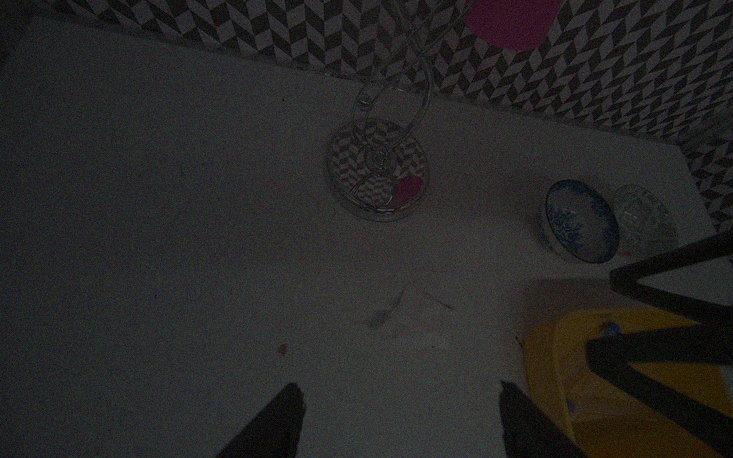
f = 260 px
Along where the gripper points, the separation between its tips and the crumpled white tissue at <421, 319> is 7.1 inches.
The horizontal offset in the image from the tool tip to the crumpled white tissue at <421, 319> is 1.9 inches right.
